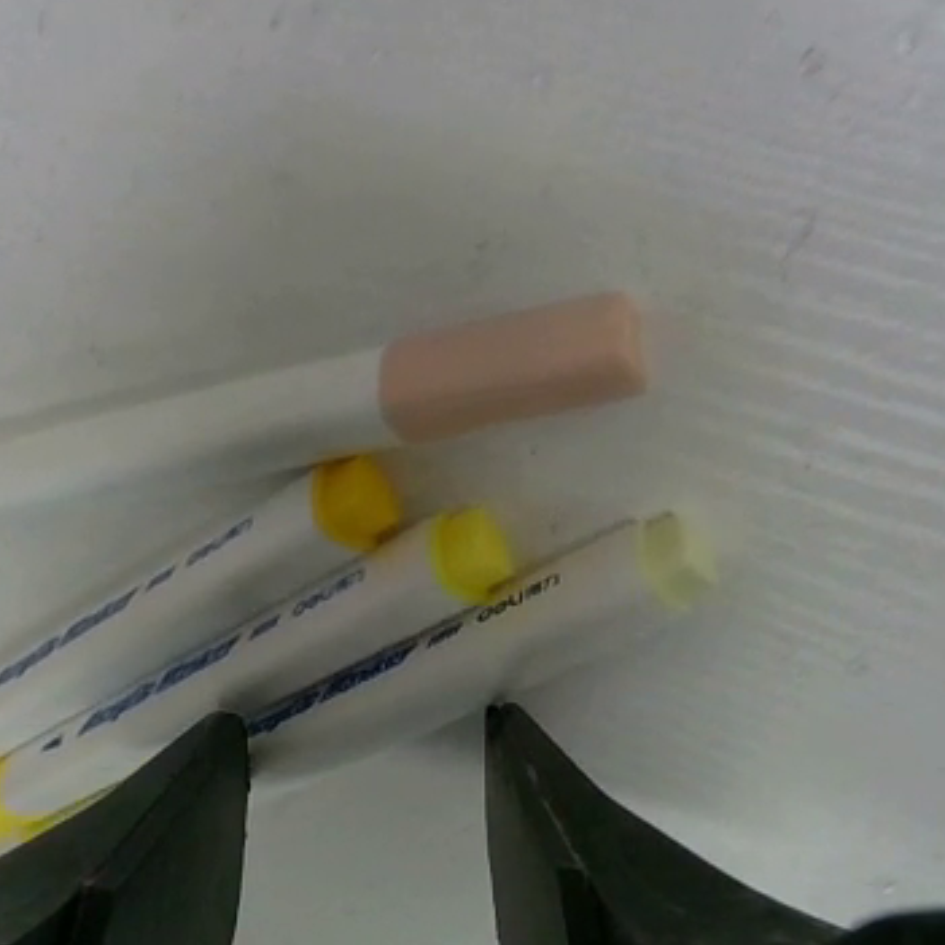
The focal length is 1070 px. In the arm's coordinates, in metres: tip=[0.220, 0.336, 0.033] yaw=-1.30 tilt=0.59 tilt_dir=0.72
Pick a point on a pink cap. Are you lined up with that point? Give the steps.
Pink cap: pixel (512, 367)
Where the gripper would land: (366, 729)
Error right in the image ≈ 0.021 m
Error up in the image ≈ 0.052 m
Image right, in the arm's axes = (cos(yaw), sin(yaw)) = (cos(-1.30), sin(-1.30)) = (0.267, -0.964)
Image up, in the arm's axes = (-sin(yaw), cos(yaw)) = (0.964, 0.267)
Move = error right · image right + error up · image up = 0.021 · (0.267, -0.964) + 0.052 · (0.964, 0.267) = (0.056, -0.006) m
Goal = tip + move = (0.220, 0.336) + (0.056, -0.006) = (0.276, 0.330) m
Distance to move = √(0.056² + (-0.006)²) = 0.056 m
Lined up (within 0.02 m)? 0.056 ≥ 0.02, so no
